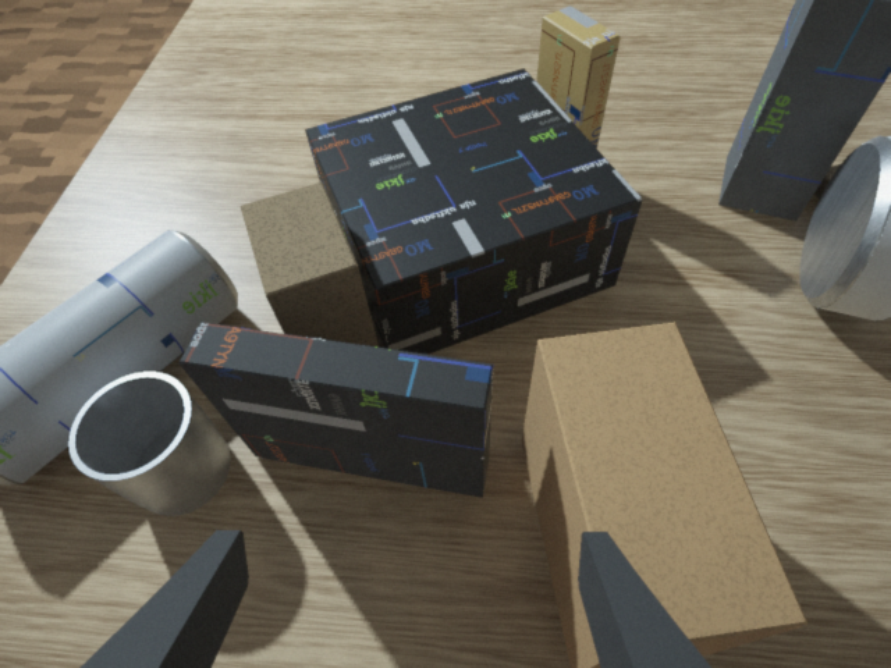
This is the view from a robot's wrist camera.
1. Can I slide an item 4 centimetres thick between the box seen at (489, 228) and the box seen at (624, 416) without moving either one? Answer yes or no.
yes
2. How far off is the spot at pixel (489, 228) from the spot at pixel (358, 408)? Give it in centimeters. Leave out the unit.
11
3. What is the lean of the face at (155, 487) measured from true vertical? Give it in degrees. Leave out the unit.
1
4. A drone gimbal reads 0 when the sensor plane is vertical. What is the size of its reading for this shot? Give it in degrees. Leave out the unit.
55
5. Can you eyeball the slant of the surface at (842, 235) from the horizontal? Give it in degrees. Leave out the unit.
90
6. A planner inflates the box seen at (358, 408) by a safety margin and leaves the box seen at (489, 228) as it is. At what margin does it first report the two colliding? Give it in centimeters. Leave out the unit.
4
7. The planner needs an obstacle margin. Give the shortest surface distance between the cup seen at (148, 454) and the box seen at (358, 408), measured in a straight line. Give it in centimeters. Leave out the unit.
1
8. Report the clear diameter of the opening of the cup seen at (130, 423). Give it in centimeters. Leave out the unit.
4
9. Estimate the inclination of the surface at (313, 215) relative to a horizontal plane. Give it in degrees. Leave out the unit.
0
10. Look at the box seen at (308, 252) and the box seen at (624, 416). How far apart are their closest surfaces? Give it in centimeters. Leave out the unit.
8
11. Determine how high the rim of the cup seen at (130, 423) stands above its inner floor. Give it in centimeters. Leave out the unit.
4
